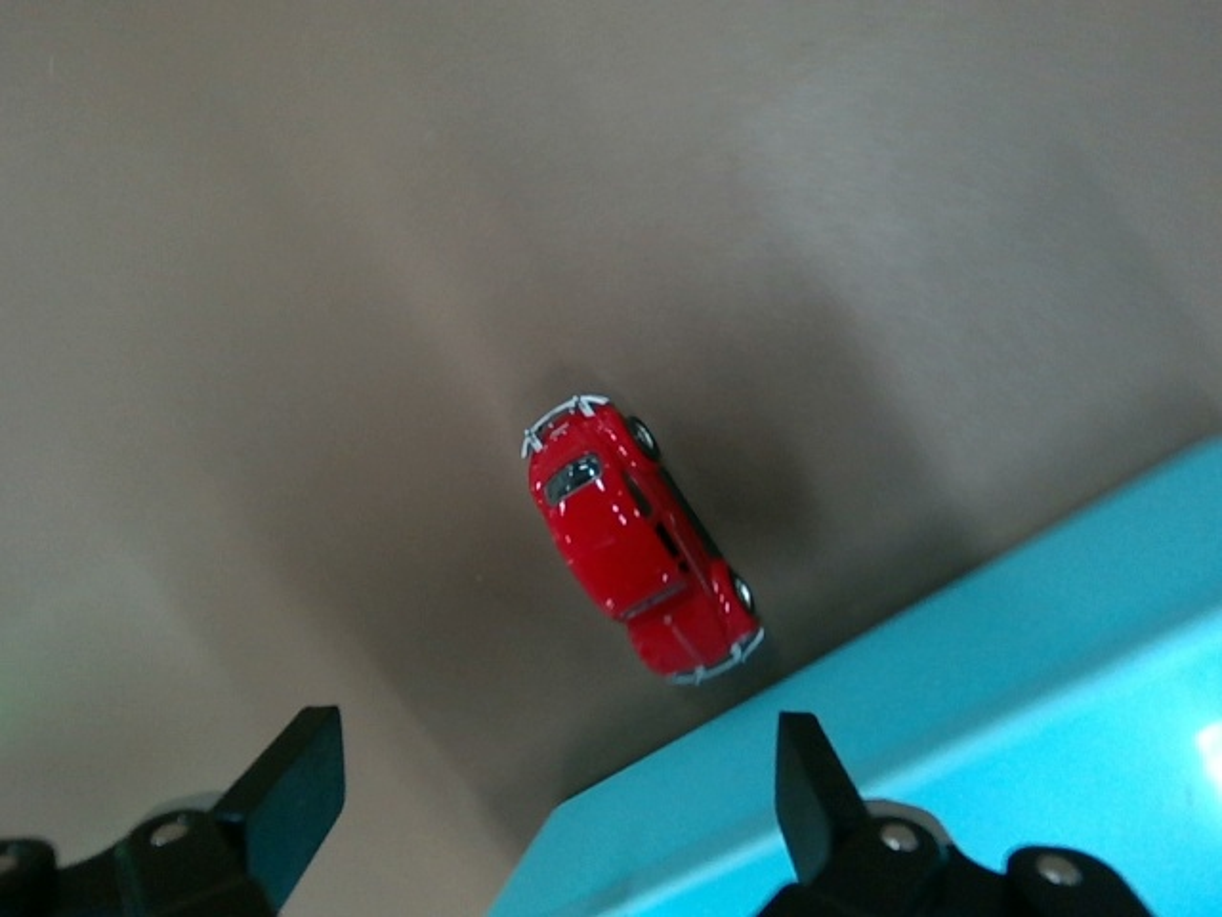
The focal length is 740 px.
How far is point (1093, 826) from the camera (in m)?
0.266
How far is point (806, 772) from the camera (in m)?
0.124
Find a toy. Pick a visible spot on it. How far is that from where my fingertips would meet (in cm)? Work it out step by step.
Where the fingertips would meet: at (566, 730), depth ≈ 16.4 cm
Toy: at (631, 535), depth ≈ 25.1 cm
Ahead = object depth - fingertip depth = 25.1 - 16.4 = 8.7 cm
Right of the fingertips ≈ 1.6 cm
Down from the fingertips ≈ -3.5 cm
Distance = √(ahead² + right² + down²) = √(8.7² + 1.6² + (-3.5)²) = 9.5 cm
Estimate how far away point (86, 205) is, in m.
0.314
